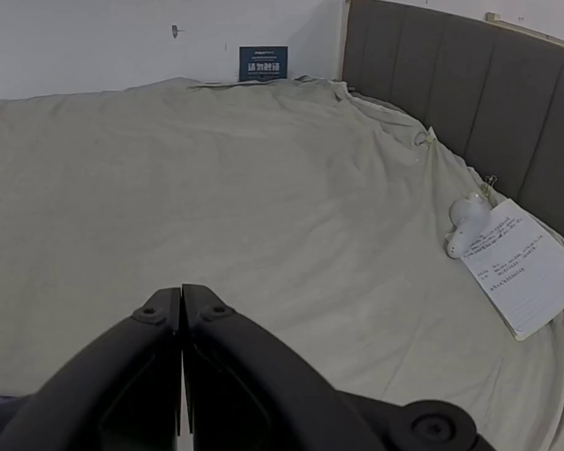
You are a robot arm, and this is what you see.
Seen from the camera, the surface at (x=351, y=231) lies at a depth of 21 in.
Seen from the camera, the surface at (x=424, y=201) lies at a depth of 23 in.
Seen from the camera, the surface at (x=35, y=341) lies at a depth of 12 in.
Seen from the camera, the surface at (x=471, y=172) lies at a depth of 25 in.
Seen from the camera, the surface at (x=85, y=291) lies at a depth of 15 in.
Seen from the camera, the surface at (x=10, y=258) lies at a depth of 15 in.
